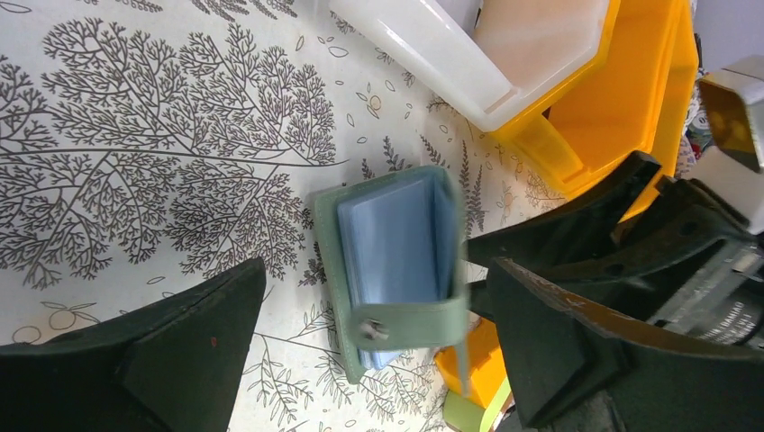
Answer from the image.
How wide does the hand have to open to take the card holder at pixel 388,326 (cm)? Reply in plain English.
A gripper closing on the card holder at pixel 388,326 needs an opening of about 7 cm.
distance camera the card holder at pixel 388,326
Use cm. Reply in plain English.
The range from the camera to the card holder at pixel 388,326 is 16 cm.
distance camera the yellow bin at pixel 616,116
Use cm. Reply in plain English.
From the viewpoint of this photo, the yellow bin at pixel 616,116 is 29 cm away.
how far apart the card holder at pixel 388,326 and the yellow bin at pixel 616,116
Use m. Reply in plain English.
The distance separating the card holder at pixel 388,326 and the yellow bin at pixel 616,116 is roughly 0.25 m.
